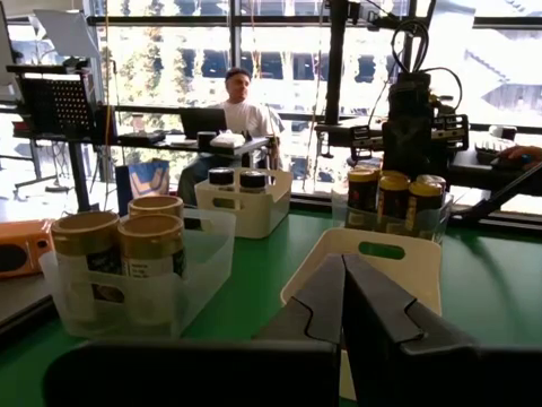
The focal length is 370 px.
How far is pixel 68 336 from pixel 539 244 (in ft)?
2.286

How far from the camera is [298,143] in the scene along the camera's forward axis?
3.230 metres

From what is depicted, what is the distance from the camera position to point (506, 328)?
1.190 ft

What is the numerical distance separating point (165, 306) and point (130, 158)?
255.2cm

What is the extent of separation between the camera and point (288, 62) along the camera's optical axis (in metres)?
3.198

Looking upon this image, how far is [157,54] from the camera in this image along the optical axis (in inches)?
127.26

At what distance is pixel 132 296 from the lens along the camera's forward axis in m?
0.350

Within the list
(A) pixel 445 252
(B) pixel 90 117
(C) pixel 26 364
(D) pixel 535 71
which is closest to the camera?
(C) pixel 26 364

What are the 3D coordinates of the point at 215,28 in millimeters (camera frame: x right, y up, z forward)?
(-467, 1482, 3173)

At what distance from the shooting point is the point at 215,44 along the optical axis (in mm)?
3202

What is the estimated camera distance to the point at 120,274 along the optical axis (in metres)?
0.374

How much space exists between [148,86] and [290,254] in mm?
3150

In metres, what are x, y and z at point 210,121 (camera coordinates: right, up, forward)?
(-0.339, 0.467, 2.142)

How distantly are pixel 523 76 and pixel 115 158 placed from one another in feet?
11.258

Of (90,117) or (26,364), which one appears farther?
(90,117)

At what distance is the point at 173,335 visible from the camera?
0.369 metres

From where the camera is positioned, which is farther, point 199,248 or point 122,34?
point 122,34

